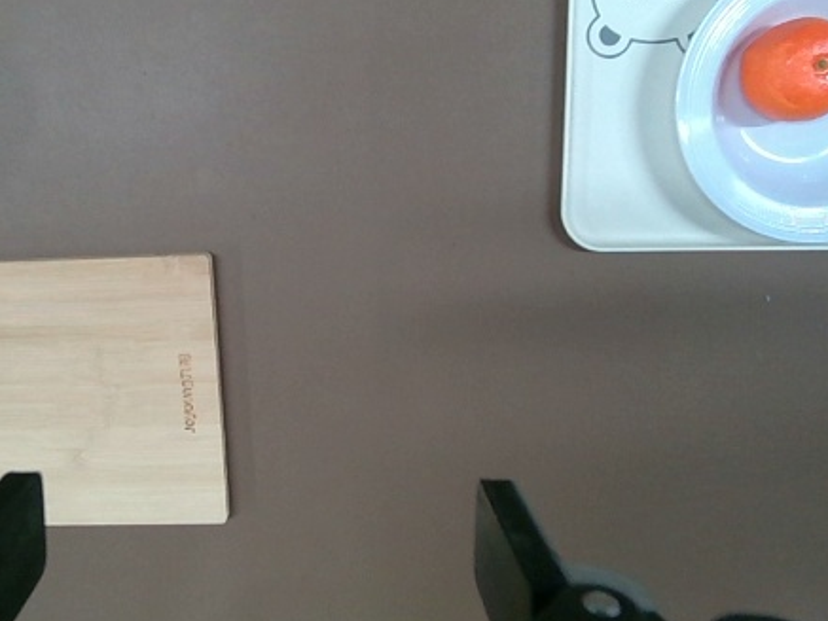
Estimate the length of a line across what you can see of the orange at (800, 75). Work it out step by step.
Real size ≈ 7.3 cm
Endpoints: (800, 19), (800, 120)
Size in the image = 120 - 19 = 101 px
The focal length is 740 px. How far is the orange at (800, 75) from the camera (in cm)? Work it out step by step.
Distance from the camera = focal length * real size / size in the image = 740 * 7.3 / 101 = 53.5 cm
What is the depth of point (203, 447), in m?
0.632
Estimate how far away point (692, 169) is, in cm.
58.1
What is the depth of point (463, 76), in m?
0.590
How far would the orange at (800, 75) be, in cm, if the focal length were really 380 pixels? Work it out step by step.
Distance from the camera = focal length * real size / size in the image = 380 * 7.3 / 101 = 27.5 cm
